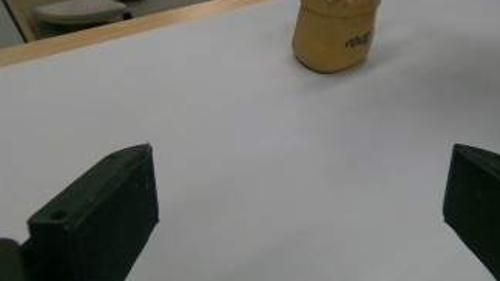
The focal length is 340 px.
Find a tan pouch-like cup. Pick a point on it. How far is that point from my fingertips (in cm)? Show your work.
Where the fingertips would meet: at (294, 162), depth: about 11.4 cm
Tan pouch-like cup: at (334, 28), depth: about 31.4 cm
Forward = object depth - fingertip depth = 31.4 - 11.4 = 20.0 cm
Right of the fingertips: about 5.4 cm
Down from the fingertips: about -11.2 cm
Total distance = sqrt(forward^2 + right^2 + down^2) = sqrt(20.0^2 + 5.4^2 + (-11.2)^2) = 23.5 cm
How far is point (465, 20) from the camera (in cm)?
44.3
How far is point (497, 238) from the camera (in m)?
0.077
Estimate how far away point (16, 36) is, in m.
1.203
